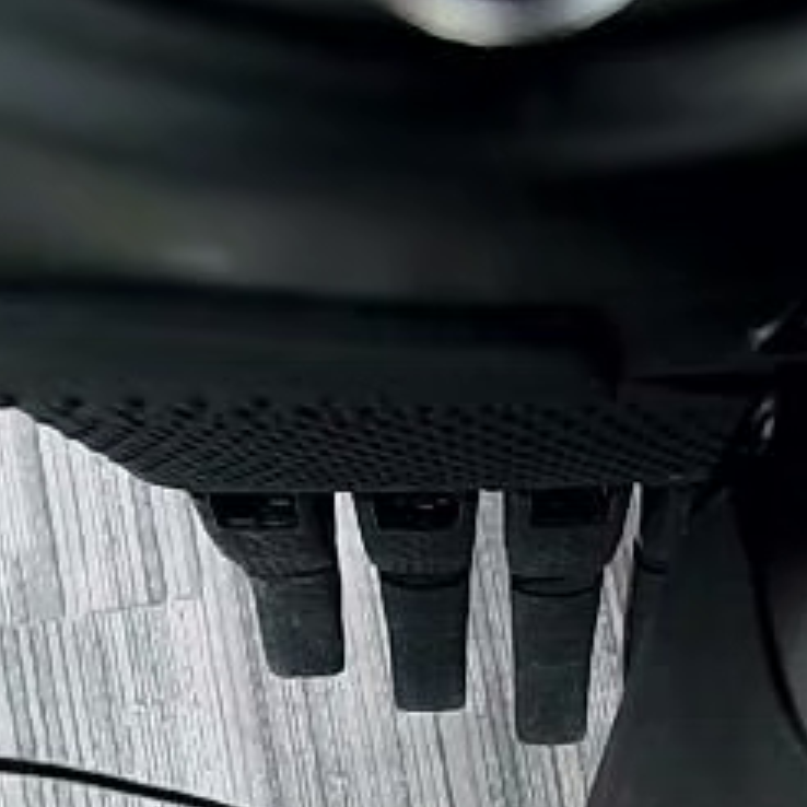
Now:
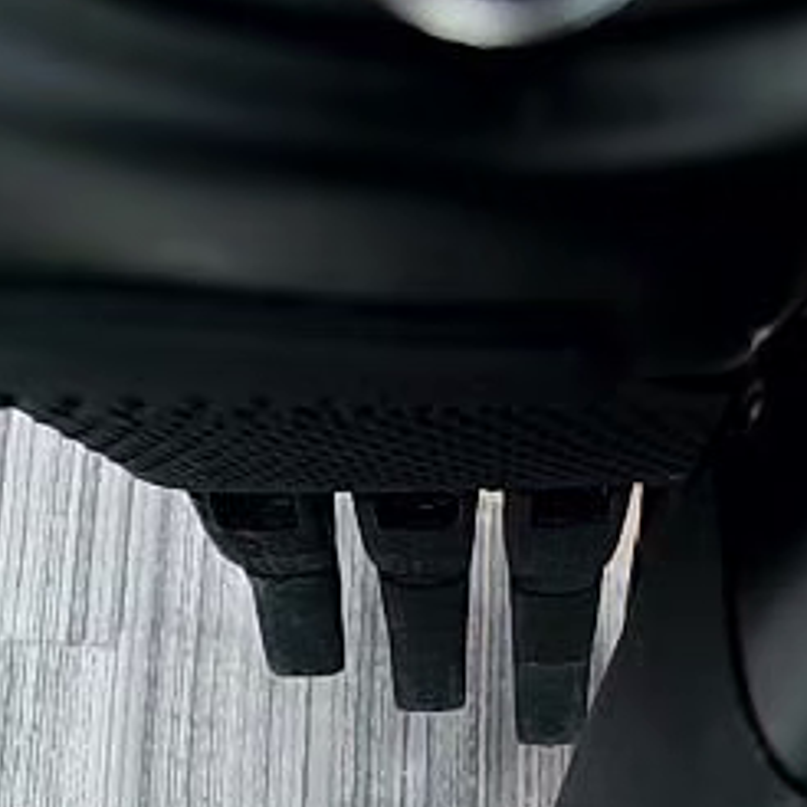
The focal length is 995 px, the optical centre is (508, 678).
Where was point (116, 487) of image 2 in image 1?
hidden
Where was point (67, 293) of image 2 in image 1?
on the gripper
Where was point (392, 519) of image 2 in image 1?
on the gripper
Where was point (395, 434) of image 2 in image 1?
on the gripper
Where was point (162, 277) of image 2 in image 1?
on the gripper
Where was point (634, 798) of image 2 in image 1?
on the gripper
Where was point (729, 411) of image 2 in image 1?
on the gripper
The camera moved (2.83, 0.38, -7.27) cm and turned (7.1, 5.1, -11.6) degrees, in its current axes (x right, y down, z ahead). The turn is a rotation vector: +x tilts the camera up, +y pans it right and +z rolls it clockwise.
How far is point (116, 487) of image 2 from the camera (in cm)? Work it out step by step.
In image 1: hidden, so can't triangulate
Estimated depth ≈ 63.9 cm
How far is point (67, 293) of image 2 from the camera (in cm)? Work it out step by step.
In image 1: it moves with the camera, so can't triangulate
Estimated depth ≈ 5.6 cm
